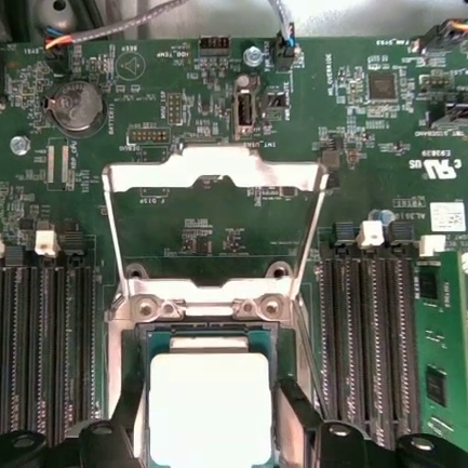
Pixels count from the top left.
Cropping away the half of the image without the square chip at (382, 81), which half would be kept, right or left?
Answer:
right
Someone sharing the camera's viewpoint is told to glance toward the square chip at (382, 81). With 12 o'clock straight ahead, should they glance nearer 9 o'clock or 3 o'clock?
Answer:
3 o'clock
